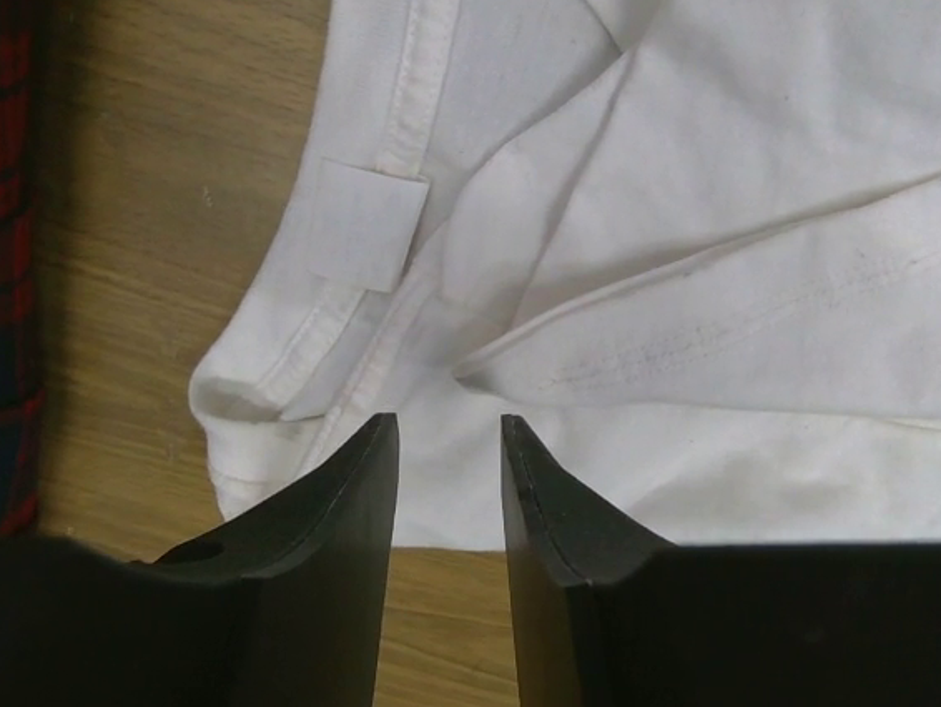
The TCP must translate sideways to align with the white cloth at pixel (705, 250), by 6.1cm to the right.
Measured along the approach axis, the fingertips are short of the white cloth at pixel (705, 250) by 3.6cm.
